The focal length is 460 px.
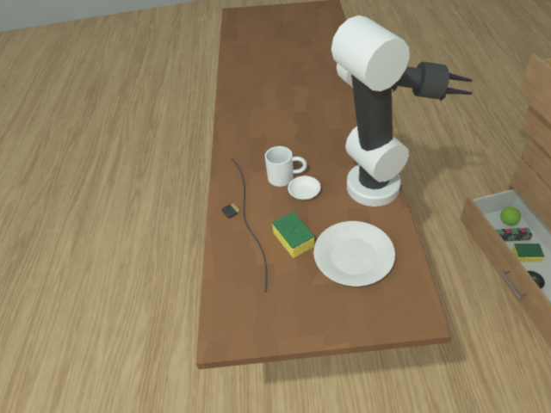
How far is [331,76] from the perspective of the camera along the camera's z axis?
61.32 inches

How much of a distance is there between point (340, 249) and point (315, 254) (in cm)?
6.3

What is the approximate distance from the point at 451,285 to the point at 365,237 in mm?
925

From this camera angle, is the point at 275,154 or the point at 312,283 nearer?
the point at 312,283

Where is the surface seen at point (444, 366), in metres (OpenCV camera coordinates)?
(0.600, 0.570, 1.582)

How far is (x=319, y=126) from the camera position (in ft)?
4.512

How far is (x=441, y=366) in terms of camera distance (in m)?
1.583

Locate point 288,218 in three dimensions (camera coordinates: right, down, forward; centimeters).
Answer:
(3.2, 2.9, 107.9)

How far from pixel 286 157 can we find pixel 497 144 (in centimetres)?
161.8

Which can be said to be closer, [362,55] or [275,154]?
[362,55]

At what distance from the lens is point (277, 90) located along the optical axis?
4.993 feet

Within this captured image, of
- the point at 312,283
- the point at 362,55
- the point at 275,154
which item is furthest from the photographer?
the point at 275,154

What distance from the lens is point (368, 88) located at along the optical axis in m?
0.896

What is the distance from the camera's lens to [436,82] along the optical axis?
41.61 inches

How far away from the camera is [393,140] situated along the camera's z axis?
3.381 feet

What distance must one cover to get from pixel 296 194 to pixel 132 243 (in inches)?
46.16

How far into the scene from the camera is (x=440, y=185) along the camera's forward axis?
2181mm

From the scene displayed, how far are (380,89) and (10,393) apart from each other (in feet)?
5.425

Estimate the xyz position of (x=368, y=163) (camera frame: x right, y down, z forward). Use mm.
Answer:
(215, -99, 1046)

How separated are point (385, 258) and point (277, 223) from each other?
0.856 feet

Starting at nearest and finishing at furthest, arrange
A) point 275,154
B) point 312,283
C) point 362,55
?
point 362,55 → point 312,283 → point 275,154

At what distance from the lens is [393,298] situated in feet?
3.127
